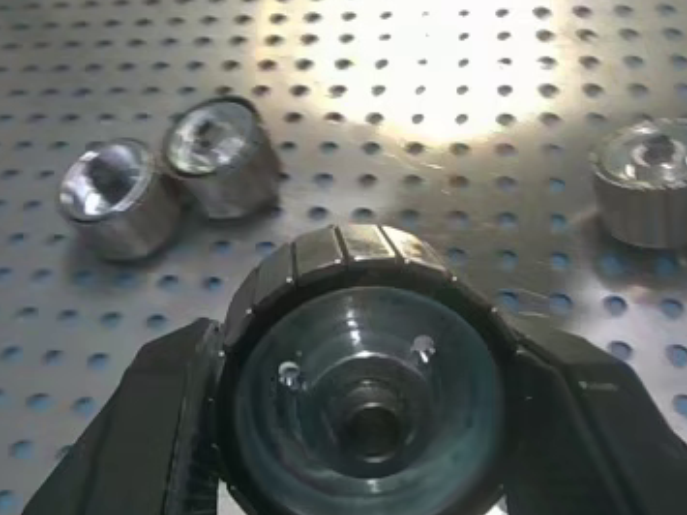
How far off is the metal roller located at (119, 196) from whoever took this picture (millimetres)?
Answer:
250 mm
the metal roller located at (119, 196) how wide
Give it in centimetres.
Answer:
3.1 cm
